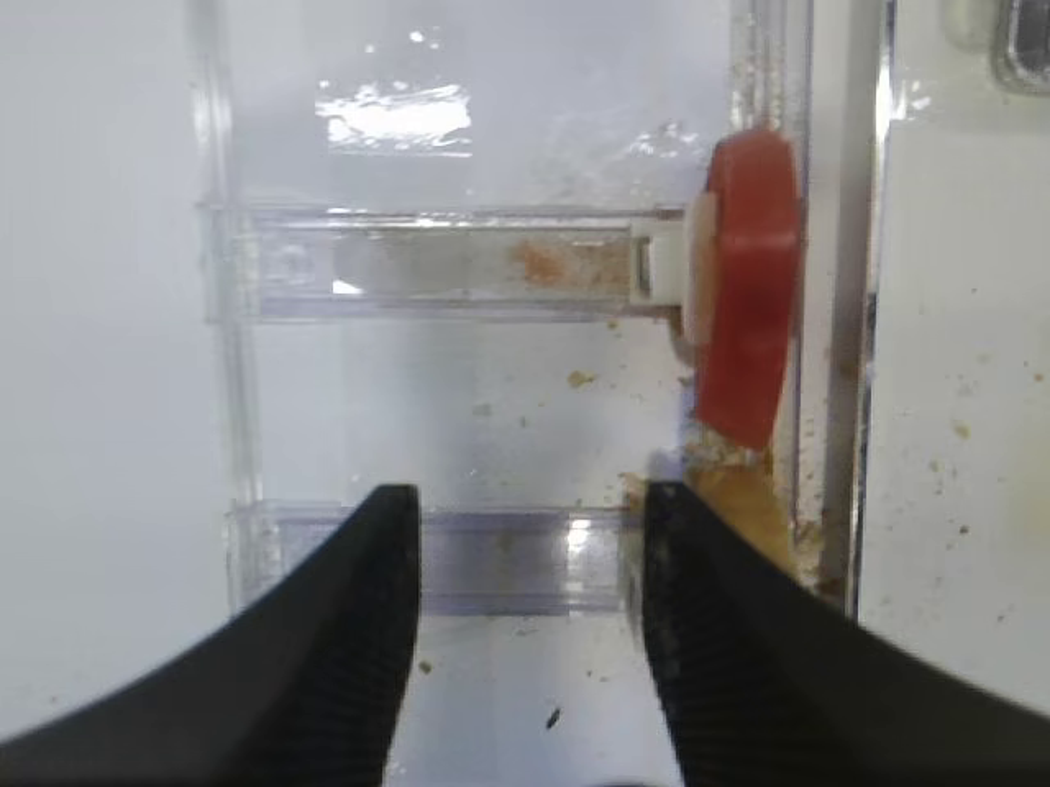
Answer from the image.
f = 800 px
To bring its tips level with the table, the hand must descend 142mm.
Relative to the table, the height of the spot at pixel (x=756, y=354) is 67mm.
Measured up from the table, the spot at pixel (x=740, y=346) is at 67mm.
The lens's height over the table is 257mm.
